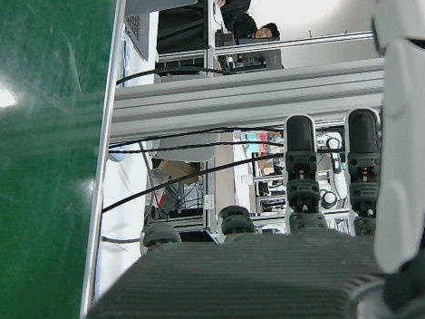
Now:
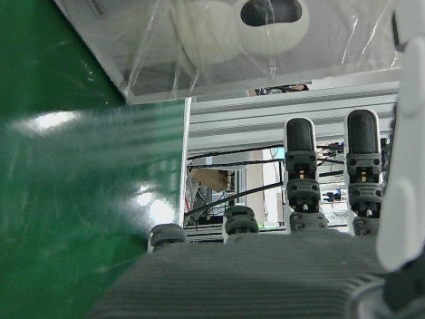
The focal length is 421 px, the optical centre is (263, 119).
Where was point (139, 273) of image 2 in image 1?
on the gripper
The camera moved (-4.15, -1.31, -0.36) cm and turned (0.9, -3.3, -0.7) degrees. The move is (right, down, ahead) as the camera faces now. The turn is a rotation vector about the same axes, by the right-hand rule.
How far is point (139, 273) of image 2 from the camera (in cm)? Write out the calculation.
In image 1: it moves with the camera, so can't triangulate
Depth ≈ 9.8 cm
